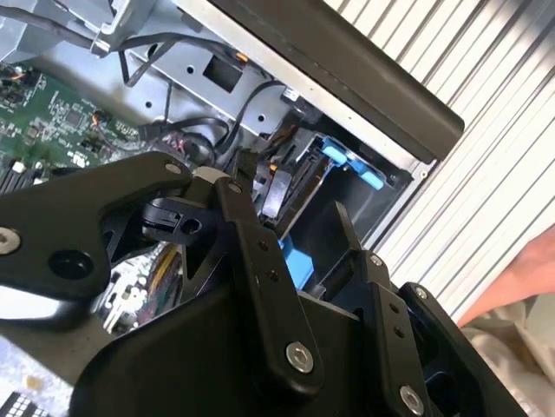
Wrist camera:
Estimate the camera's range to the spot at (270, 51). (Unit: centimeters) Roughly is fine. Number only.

18

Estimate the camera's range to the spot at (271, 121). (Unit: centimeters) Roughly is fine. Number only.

26

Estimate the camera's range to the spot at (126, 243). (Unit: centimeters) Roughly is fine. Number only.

9

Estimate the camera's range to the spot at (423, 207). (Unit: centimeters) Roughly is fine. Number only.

41

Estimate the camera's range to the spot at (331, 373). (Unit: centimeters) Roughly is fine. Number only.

7

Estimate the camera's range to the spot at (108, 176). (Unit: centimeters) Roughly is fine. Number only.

9

